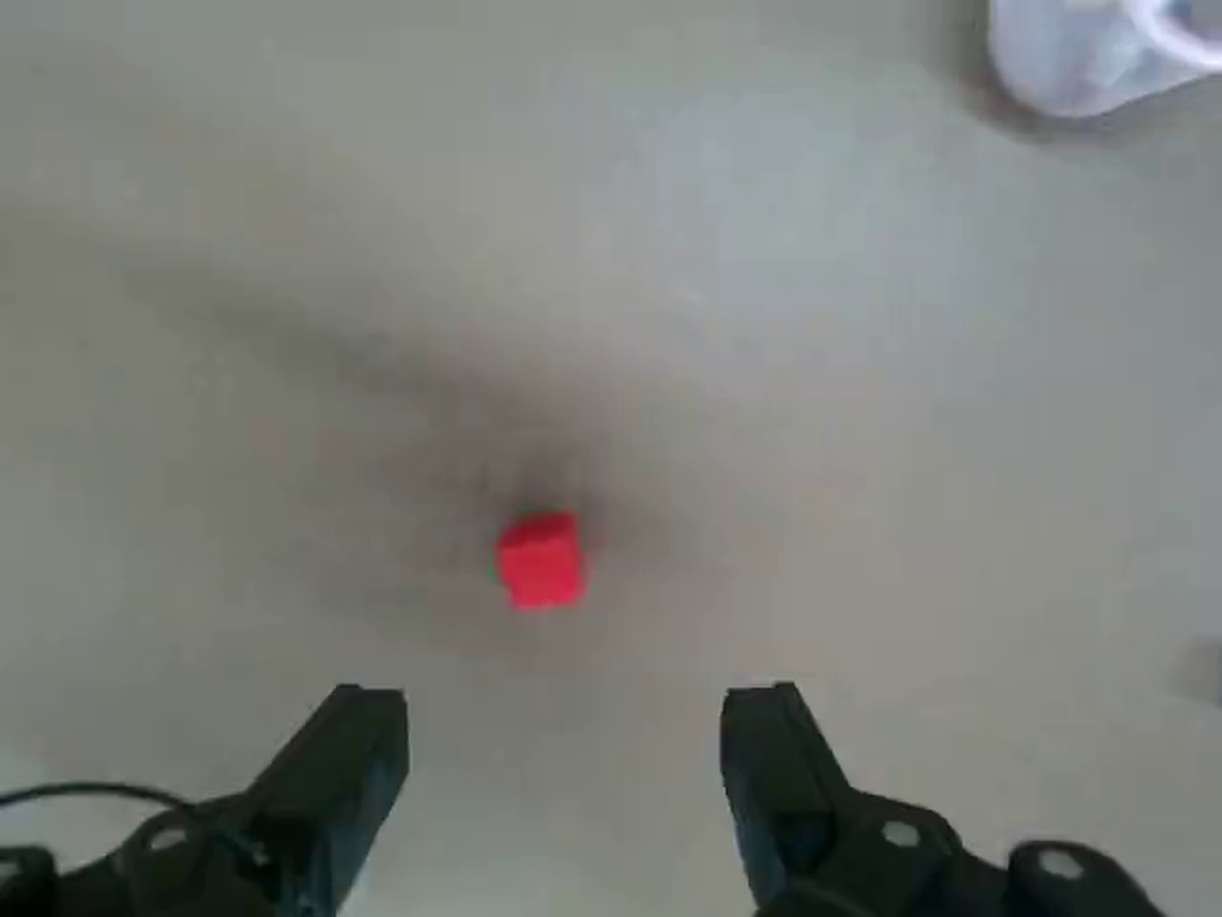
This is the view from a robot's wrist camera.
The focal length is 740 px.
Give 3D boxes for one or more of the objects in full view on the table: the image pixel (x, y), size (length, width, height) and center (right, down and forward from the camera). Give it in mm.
1. red cube: [541, 556], [39, 38, 37], [-32, 48, 370] mm

